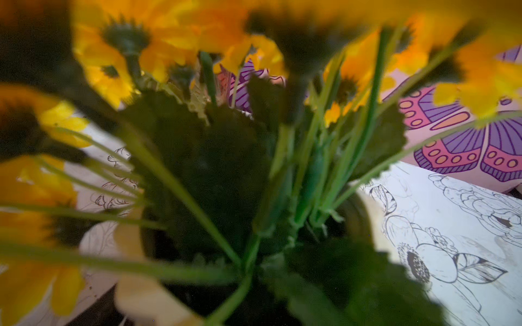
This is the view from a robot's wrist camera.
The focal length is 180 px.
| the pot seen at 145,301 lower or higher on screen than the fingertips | Lower |
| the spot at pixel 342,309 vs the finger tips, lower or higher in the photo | Lower |
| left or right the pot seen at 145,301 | Left |
